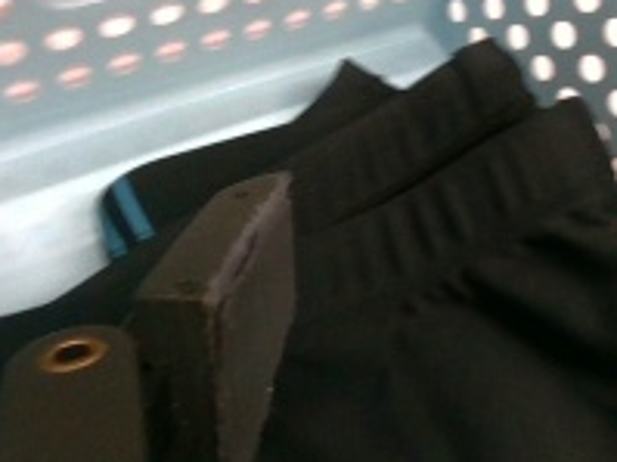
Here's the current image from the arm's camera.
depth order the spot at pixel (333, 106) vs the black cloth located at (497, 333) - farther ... the spot at pixel (333, 106)
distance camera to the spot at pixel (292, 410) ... 18.6 centimetres
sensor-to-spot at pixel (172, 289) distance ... 7.6 centimetres
